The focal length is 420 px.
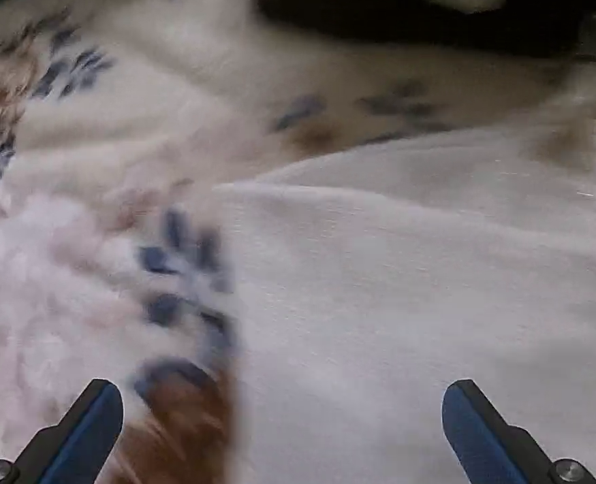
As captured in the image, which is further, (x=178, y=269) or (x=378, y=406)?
(x=178, y=269)

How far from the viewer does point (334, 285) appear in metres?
0.195

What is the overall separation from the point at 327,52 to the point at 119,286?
211 millimetres

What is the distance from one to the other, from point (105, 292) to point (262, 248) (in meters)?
0.091

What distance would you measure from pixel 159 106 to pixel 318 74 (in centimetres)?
11.1

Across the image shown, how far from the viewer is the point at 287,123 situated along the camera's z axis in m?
0.252

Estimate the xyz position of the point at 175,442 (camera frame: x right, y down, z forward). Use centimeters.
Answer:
(-5.6, 9.2, 17.1)

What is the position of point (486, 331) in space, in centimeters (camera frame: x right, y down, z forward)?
(8.8, 4.1, 17.7)

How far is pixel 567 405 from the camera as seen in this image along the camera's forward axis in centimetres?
15.8

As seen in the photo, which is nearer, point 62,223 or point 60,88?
point 62,223

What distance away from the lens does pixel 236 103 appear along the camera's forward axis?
0.860ft

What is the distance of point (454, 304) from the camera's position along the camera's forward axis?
7.24 inches

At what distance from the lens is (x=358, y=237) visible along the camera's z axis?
0.673 ft

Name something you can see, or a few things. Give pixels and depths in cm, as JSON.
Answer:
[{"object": "floral blanket", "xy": [19, 238], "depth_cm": 23.1}]

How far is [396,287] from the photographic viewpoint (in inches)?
7.52

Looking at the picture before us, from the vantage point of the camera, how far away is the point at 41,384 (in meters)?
0.188

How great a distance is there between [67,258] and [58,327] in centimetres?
4.3

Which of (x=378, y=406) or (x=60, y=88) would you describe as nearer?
(x=378, y=406)
